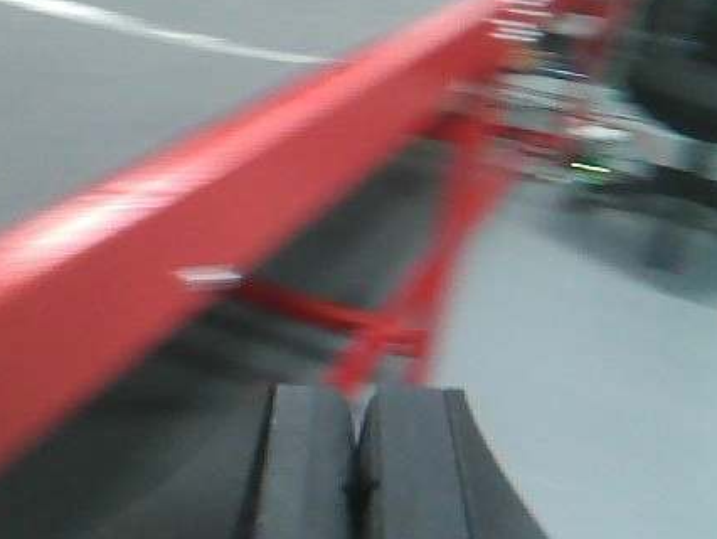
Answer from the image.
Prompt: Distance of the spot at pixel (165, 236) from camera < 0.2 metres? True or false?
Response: False

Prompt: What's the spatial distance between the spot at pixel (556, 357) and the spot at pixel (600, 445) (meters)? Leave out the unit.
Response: 0.29

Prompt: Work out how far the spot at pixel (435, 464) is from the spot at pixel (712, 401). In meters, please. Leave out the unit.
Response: 1.82

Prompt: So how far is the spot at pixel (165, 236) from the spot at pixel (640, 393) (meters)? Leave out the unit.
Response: 1.50

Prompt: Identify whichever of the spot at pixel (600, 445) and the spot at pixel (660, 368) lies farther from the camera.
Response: spot at pixel (660, 368)

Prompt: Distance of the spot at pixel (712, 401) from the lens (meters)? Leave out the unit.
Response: 1.75

